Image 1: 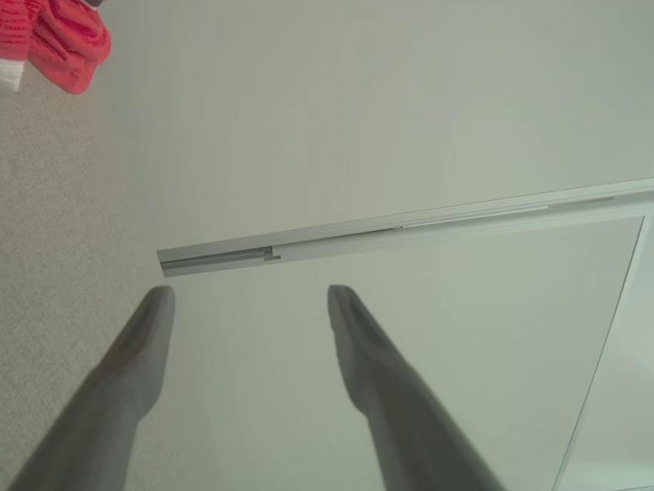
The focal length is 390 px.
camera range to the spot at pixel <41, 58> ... 8 in
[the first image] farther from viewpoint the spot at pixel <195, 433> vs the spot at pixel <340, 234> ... the spot at pixel <340, 234>
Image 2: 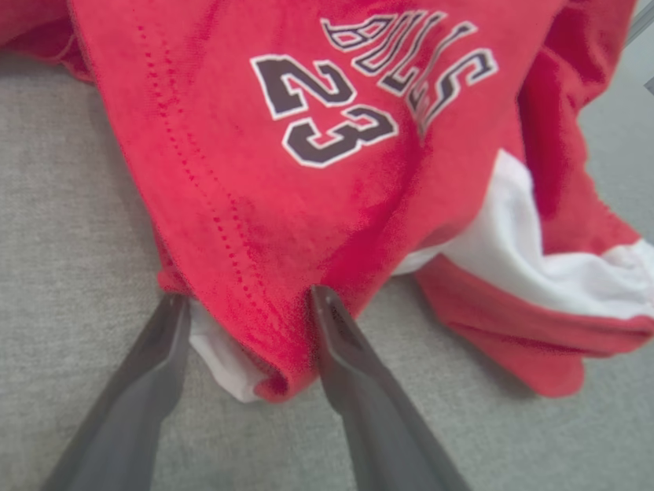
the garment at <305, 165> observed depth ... 4 in
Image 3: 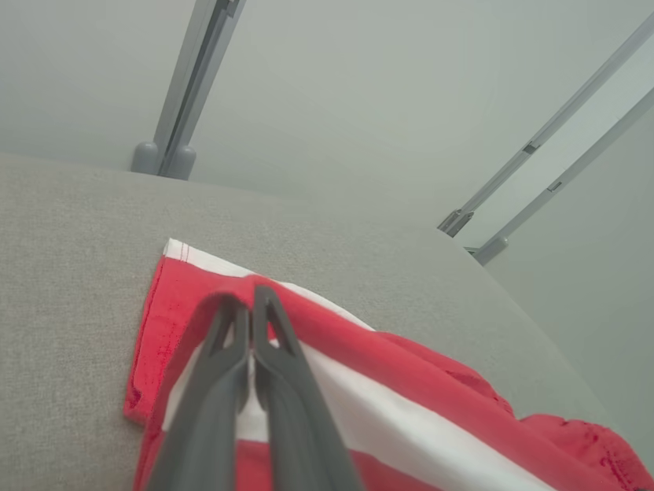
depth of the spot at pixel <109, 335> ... 8 in
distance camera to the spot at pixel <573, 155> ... 45 in
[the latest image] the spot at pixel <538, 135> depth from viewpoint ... 47 in
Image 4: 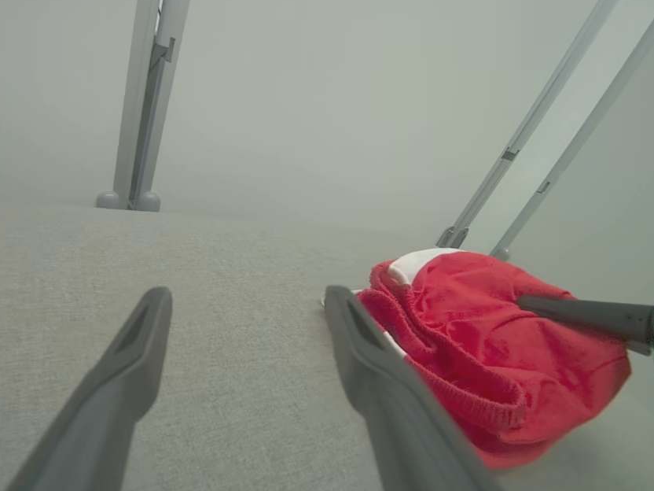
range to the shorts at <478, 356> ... 11 in
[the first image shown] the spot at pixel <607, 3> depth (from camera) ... 25 in
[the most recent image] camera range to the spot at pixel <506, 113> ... 43 in
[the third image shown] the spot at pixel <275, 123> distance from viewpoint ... 29 in
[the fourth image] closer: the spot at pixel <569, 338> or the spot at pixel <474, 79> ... the spot at pixel <569, 338>
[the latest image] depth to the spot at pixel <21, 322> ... 8 in
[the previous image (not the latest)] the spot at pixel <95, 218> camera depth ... 11 in
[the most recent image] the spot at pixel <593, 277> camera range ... 39 in
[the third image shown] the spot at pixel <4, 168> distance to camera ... 11 in
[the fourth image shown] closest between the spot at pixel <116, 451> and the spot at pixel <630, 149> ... the spot at pixel <116, 451>
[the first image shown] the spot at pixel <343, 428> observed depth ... 39 in
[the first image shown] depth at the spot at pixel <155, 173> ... 26 in
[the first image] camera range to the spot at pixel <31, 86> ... 8 in
